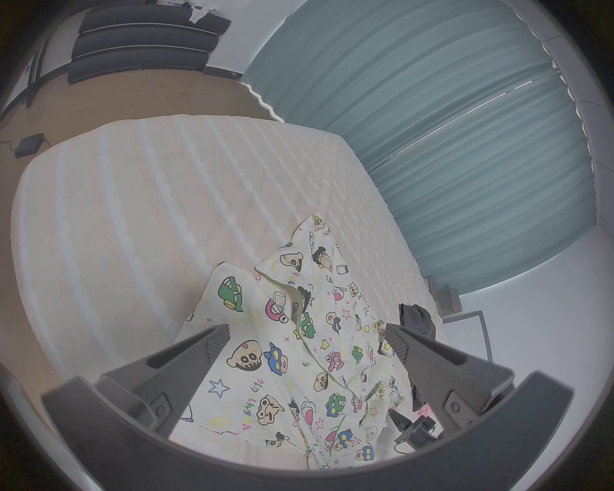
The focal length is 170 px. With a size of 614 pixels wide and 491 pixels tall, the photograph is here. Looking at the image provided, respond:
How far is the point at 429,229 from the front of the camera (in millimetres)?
1276

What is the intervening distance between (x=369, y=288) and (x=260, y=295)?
377 mm

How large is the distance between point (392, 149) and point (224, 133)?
126.1 centimetres

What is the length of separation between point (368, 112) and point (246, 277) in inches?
57.77

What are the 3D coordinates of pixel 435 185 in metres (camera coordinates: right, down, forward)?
(1.038, -0.481, 1.077)

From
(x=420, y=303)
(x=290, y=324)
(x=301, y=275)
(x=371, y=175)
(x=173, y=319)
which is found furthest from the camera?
(x=371, y=175)

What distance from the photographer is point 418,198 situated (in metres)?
1.198

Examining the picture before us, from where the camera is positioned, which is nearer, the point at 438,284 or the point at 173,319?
the point at 173,319

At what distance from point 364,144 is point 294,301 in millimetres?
1387

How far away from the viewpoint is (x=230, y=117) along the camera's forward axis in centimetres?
34.9

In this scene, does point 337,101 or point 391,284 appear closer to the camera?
point 391,284

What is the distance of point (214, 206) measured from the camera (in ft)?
0.789

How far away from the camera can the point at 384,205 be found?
3.551 ft

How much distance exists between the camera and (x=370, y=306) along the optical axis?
0.453 meters

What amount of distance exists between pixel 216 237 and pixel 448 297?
212.3cm

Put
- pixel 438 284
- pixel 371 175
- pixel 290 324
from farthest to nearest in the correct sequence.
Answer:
pixel 438 284, pixel 371 175, pixel 290 324

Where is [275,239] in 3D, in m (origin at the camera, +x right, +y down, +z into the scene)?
(-0.057, -0.012, 0.303)

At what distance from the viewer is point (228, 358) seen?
0.167 metres

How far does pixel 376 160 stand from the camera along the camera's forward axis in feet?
3.916

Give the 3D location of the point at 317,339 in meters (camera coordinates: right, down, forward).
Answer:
(0.020, 0.164, 0.267)

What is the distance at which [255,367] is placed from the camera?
7.01 inches

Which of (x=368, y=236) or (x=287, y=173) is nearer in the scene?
(x=287, y=173)

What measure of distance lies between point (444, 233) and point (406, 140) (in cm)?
87.2
